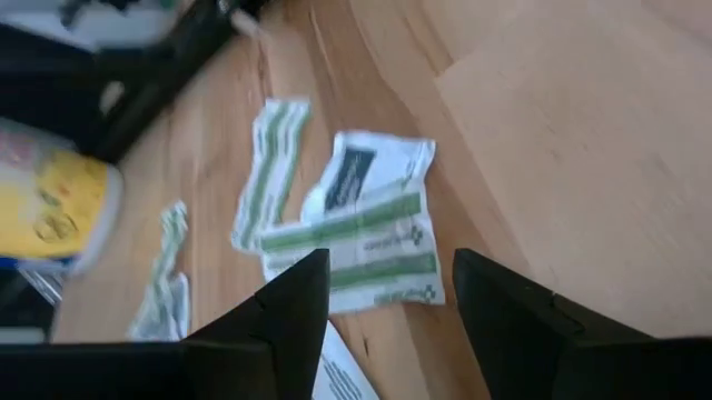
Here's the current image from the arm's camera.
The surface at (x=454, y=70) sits 13.9 cm from the camera.
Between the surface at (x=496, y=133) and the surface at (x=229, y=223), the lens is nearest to the surface at (x=496, y=133).
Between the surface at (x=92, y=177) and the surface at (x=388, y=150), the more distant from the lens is the surface at (x=92, y=177).
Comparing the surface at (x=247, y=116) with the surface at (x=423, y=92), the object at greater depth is the surface at (x=247, y=116).
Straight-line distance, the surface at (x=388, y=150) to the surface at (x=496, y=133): 4.2 cm.
